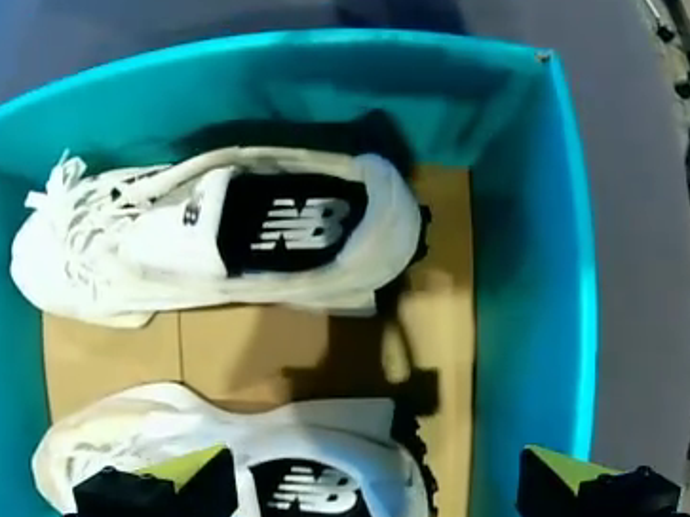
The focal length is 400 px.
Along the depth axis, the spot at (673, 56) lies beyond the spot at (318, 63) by 97.5 centimeters.
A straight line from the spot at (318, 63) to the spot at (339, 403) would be 19.8 centimeters long.
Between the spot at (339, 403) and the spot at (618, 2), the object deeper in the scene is the spot at (618, 2).
